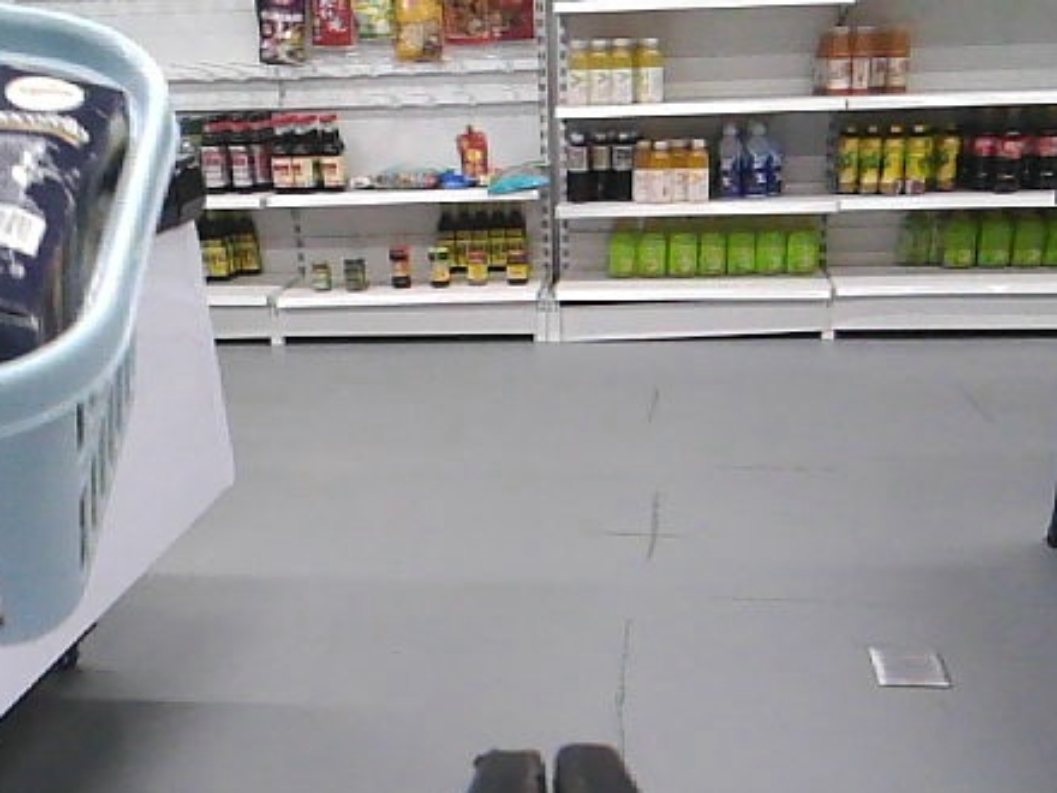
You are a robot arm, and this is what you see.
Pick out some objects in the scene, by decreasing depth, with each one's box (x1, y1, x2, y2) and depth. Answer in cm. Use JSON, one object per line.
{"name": "white display shelf", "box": [276, 281, 541, 312], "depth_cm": 402.7}
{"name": "green bottle", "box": [637, 228, 668, 279], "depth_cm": 399.5}
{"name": "green bottle", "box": [608, 226, 639, 279], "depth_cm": 398.4}
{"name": "green bottle", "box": [668, 226, 699, 279], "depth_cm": 395.7}
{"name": "green bottle", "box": [699, 226, 728, 276], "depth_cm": 395.0}
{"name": "dark bottle", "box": [317, 113, 348, 192], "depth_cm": 394.7}
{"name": "green bottle", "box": [728, 228, 757, 276], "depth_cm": 394.6}
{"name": "green bottle", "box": [786, 223, 822, 276], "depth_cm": 391.9}
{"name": "dark bottle", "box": [565, 130, 593, 204], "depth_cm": 390.6}
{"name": "dark bottle", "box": [608, 130, 639, 202], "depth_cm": 389.3}
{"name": "white display shelf", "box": [553, 274, 831, 305], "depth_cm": 387.5}
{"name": "green bottle", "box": [942, 211, 980, 269], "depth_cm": 385.7}
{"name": "green bottle", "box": [978, 211, 1014, 269], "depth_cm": 384.3}
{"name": "white display shelf", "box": [555, 195, 841, 221], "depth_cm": 378.6}

